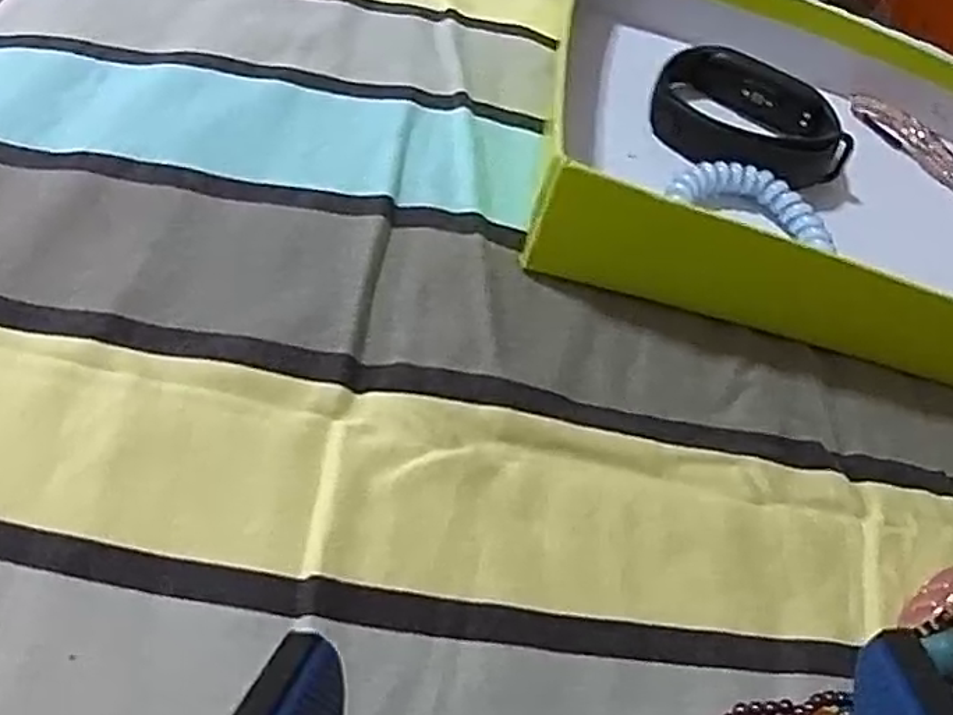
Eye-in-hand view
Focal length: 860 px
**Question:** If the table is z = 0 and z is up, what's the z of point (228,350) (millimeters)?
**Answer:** 0

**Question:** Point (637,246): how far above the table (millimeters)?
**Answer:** 18

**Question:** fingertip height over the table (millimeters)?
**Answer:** 28

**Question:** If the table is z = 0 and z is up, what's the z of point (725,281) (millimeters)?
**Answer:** 15

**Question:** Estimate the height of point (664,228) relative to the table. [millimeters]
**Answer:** 26

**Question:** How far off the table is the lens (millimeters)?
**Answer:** 149

